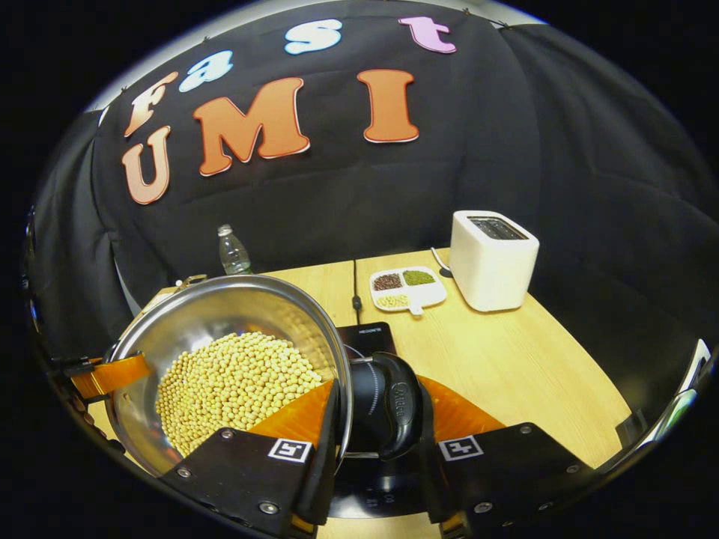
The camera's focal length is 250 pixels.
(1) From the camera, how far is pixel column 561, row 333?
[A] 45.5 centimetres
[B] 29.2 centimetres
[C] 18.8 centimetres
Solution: B
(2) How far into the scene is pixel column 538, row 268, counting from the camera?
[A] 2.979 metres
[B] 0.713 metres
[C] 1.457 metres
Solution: B
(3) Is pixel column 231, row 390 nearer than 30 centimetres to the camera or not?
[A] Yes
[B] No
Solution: A
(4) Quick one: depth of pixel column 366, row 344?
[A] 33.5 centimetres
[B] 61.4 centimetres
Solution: A
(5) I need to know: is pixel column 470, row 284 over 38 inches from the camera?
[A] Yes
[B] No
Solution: B
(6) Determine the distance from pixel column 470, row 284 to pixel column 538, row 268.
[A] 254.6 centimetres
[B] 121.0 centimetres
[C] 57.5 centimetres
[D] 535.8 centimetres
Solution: C
